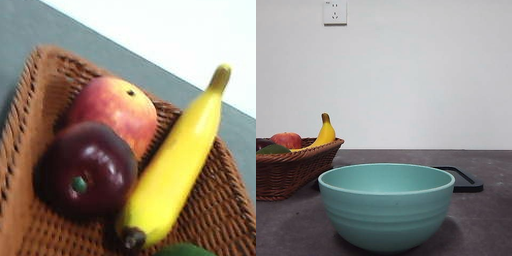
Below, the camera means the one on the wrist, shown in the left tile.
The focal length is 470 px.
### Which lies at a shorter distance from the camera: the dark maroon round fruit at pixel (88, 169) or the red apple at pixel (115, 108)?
The dark maroon round fruit

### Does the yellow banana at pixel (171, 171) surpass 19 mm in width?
Yep

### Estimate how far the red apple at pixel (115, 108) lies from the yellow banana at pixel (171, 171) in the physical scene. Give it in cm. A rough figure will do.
6 cm

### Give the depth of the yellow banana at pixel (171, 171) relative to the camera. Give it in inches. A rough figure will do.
14 in

